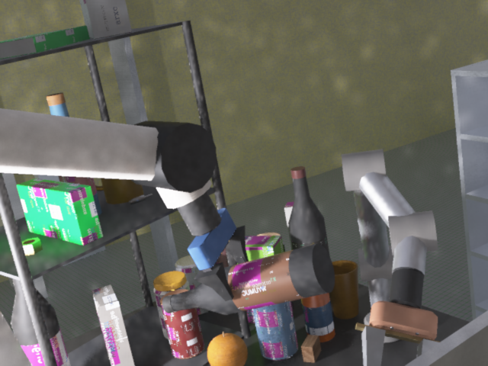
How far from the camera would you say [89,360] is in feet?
4.494

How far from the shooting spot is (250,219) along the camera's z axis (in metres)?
4.260

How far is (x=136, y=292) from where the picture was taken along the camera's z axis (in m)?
3.493

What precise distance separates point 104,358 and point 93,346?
0.069m

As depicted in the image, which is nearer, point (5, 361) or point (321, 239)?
point (5, 361)

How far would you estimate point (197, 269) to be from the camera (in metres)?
1.457

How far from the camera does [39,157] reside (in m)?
0.819

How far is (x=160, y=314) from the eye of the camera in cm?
137.6

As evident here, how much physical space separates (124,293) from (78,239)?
2488 mm

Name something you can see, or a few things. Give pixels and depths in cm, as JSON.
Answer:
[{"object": "book", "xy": [42, 42], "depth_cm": 100.7}, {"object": "nut", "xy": [32, 246], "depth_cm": 109.0}]

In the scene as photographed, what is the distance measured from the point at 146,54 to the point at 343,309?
3.125 meters

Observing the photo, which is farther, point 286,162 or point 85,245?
point 286,162

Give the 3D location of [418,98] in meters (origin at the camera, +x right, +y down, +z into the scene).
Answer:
(1.389, -0.669, 5.311)

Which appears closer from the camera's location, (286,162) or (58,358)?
(58,358)

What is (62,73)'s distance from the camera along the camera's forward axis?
3948 mm

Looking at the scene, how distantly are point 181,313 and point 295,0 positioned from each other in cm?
370.3

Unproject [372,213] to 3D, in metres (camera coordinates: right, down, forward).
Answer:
(0.213, 0.050, 1.109)

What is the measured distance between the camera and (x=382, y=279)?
1.223 m
